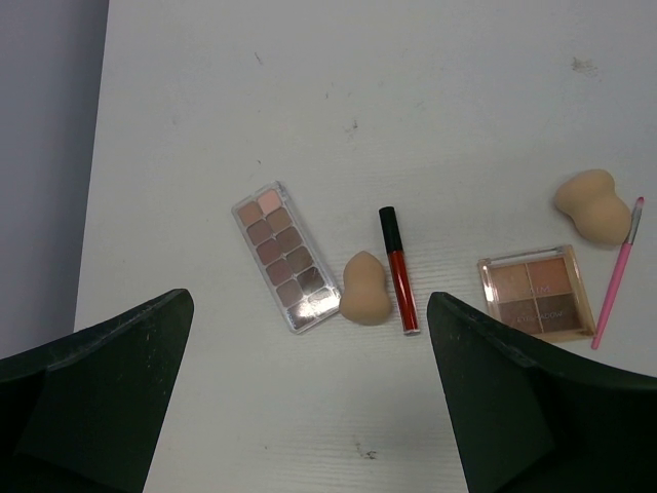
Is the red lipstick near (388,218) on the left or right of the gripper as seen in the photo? Right.
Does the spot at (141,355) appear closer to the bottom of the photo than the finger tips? Yes.
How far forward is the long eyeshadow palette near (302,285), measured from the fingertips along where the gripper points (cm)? 11.1cm.
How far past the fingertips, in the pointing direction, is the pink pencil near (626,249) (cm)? 10.3cm.
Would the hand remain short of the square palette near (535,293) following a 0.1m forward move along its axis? No.
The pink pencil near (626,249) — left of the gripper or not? No.
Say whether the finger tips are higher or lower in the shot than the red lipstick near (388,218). Lower.
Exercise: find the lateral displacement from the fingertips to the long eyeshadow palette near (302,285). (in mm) Left: 13mm.
